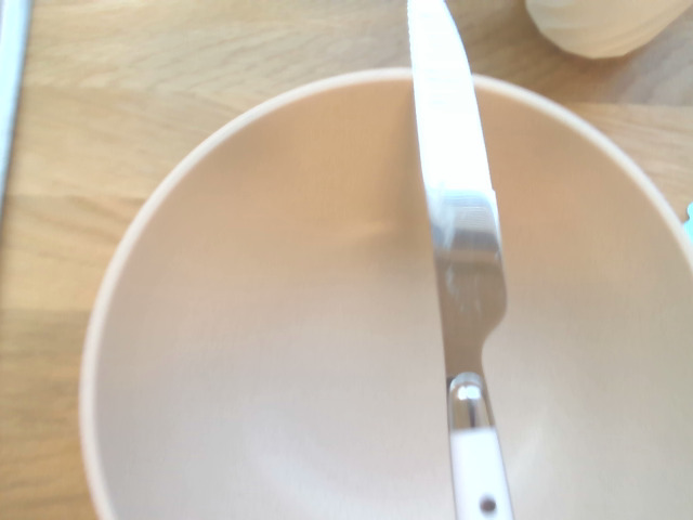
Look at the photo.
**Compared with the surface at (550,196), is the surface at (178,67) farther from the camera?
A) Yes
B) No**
A

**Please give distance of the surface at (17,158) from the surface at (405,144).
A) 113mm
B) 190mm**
B

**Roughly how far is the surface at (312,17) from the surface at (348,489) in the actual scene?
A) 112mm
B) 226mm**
B

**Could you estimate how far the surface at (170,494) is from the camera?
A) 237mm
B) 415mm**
A

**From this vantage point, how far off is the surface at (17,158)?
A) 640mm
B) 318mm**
B

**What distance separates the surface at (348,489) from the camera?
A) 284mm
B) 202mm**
A

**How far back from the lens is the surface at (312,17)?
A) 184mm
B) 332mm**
B

